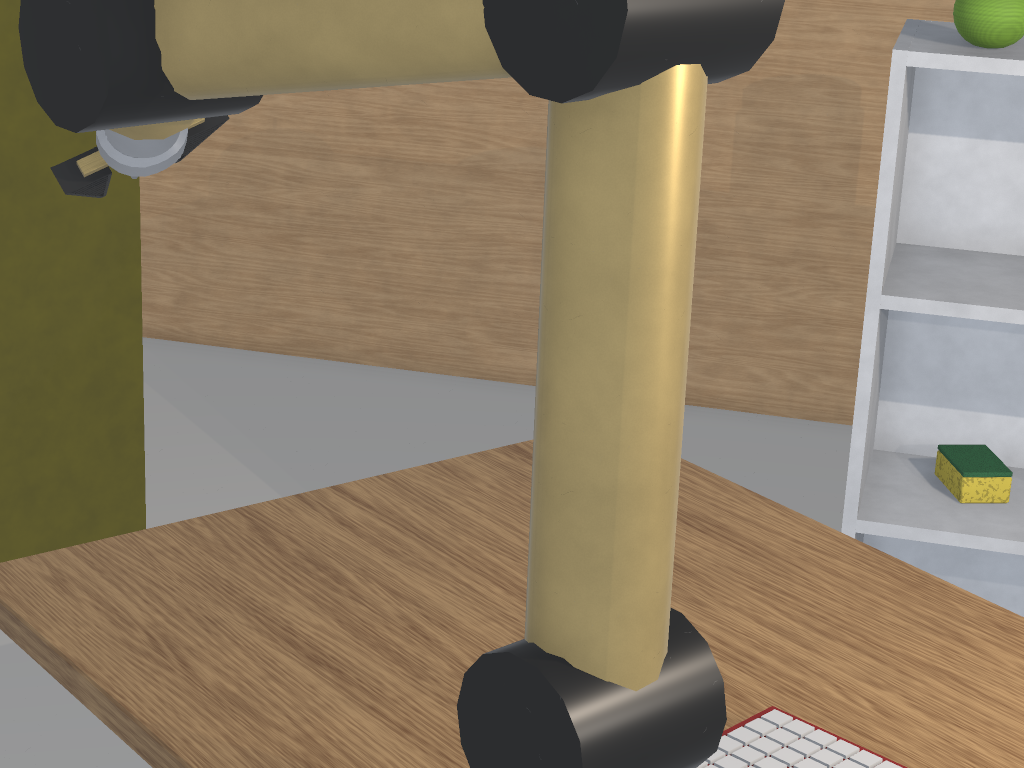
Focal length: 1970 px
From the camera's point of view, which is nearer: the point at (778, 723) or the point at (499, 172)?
The point at (778, 723)
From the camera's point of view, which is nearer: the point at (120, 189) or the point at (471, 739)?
The point at (471, 739)
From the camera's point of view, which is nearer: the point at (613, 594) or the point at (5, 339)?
The point at (613, 594)
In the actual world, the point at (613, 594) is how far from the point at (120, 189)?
2.14 metres
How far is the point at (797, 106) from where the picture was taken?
3.91 metres
